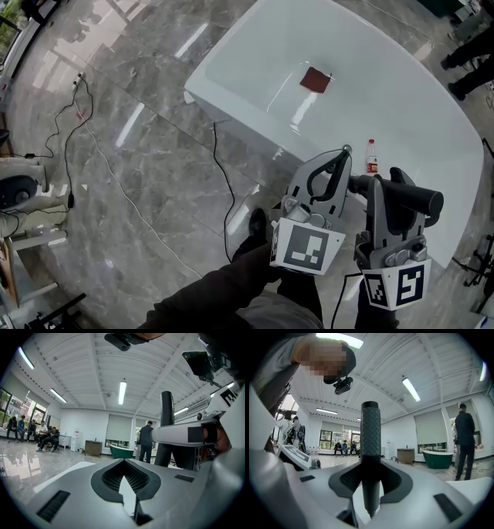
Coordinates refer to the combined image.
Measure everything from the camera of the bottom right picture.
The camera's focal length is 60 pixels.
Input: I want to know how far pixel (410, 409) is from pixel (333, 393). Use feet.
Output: The distance is about 12 feet.
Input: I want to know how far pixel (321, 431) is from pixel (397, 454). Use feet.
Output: The distance is about 17 feet.
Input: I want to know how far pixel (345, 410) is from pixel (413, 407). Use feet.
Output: The distance is about 12 feet.
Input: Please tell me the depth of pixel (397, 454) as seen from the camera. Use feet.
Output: 9 feet from the camera.
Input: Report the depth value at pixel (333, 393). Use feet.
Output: Depth: 6 feet.
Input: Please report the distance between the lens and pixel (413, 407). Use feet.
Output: Somewhere near 8 feet.
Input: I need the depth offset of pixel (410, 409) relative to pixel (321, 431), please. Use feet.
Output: I'd say -3 feet.
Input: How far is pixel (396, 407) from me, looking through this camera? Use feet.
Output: I'd estimate 9 feet.
